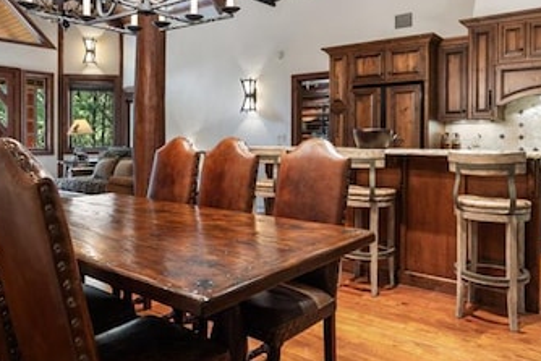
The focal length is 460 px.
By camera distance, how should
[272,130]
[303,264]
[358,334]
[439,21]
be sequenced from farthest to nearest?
[272,130] → [439,21] → [358,334] → [303,264]

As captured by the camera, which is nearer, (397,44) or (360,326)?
(360,326)

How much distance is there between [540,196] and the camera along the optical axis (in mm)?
2841

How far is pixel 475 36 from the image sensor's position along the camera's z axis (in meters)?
4.67

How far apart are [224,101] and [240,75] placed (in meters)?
0.55

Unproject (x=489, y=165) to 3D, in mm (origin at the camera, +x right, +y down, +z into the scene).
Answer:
(1264, -90, 2593)

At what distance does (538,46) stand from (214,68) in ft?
16.5

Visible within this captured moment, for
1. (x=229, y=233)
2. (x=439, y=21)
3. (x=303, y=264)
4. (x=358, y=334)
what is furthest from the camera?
(x=439, y=21)

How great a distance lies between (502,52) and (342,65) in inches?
74.3

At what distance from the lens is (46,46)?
850 centimetres

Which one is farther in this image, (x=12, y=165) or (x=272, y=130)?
(x=272, y=130)

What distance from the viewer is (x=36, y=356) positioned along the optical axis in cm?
125

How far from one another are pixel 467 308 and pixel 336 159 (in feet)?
4.99

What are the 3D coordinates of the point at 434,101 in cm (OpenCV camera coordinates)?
(188, -91, 510)

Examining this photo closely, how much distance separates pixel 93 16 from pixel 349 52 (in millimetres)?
3153

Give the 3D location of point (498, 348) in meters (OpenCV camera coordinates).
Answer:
(1.20, 0.87, 2.44)

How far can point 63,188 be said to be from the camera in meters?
7.20

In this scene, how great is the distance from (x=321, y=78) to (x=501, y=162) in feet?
13.5

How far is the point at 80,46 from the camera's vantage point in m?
8.98

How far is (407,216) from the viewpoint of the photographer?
3388mm

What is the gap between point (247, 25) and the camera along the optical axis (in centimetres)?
725

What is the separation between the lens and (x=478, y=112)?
4.73 metres

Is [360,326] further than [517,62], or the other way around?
[517,62]
